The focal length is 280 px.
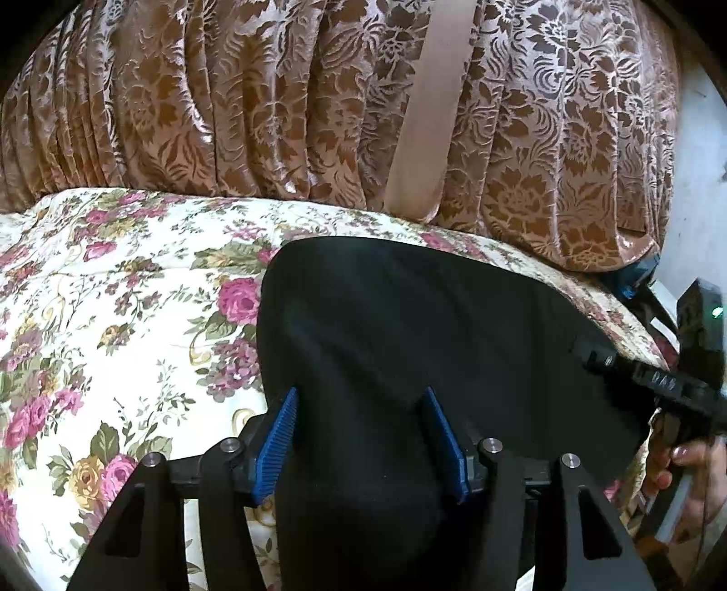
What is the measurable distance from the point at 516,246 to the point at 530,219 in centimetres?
10.2

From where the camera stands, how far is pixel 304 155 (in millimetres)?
446

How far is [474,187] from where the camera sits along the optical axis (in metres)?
0.539

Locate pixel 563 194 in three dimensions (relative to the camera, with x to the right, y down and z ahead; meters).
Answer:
(0.501, -0.302, 0.505)

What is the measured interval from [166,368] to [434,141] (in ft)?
1.669

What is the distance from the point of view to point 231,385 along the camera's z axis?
165 mm

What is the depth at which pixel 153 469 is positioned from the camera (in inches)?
2.15

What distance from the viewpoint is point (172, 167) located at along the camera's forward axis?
15.08 inches

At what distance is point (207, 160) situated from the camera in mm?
393

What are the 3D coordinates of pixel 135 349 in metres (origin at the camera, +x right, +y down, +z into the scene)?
(-0.166, 0.025, 0.155)

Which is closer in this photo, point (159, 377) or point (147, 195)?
point (159, 377)

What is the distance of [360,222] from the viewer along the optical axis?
45.5 centimetres

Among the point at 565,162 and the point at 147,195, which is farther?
the point at 565,162

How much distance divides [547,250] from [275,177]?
0.679m

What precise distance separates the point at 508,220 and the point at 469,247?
0.699 feet

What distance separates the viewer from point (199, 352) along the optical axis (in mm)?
176

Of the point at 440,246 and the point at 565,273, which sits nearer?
the point at 440,246

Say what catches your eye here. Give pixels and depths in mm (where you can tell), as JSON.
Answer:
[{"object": "floral bedspread", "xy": [114, 296]}, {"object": "black pants", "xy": [409, 337]}, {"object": "brown floral curtain", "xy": [318, 100], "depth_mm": 378}]
